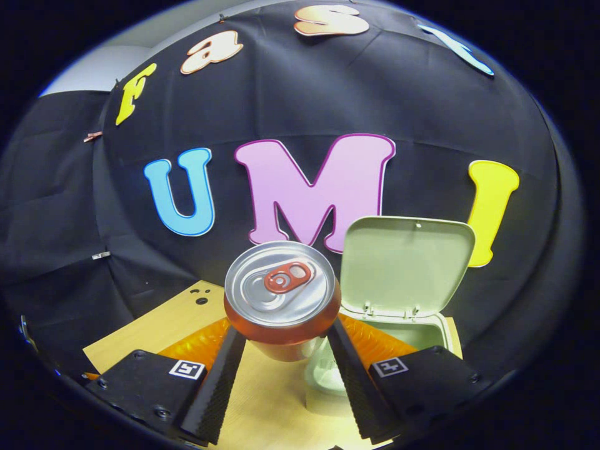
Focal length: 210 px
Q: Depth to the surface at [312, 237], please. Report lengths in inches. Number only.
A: 19.4
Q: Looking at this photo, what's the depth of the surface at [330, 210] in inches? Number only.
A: 17.6
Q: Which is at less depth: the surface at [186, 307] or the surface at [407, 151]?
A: surface at [407, 151]
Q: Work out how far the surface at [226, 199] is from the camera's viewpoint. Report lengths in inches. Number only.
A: 21.1
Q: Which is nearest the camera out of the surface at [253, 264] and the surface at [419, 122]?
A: surface at [253, 264]
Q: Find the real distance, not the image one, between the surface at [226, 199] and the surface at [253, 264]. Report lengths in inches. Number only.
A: 19.1
